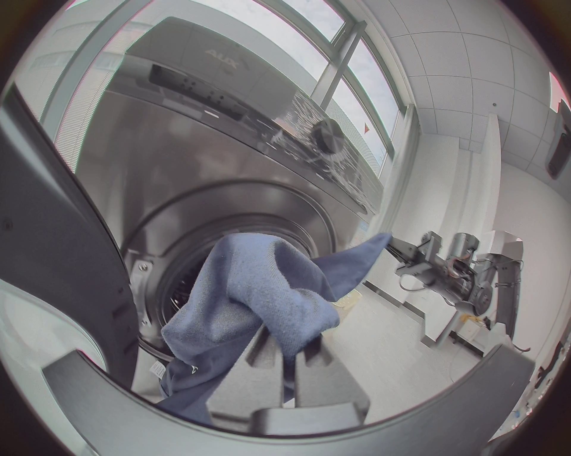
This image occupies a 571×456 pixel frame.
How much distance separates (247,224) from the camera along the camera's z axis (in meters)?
0.216

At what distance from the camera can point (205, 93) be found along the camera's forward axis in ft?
0.394

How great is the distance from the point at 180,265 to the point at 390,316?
215.4cm

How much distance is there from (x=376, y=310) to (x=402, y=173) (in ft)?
5.952

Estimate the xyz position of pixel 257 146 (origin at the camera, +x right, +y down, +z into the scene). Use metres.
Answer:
(-0.032, -0.098, 0.173)

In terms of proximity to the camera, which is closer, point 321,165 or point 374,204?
point 321,165

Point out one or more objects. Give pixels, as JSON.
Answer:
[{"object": "cloth", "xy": [261, 291]}]

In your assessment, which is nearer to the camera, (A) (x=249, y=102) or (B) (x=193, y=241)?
(A) (x=249, y=102)

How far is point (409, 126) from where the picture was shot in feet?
5.021

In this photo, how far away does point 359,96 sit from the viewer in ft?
3.768

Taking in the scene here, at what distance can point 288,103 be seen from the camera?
16.8 cm

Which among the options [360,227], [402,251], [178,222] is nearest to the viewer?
[178,222]

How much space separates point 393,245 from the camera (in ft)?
0.756

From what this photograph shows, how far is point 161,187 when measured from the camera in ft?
0.452

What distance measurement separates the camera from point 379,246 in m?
0.201

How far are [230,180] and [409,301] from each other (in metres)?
2.909

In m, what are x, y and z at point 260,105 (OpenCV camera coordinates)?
(-0.028, -0.139, 0.148)

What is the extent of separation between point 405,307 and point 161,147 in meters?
3.021
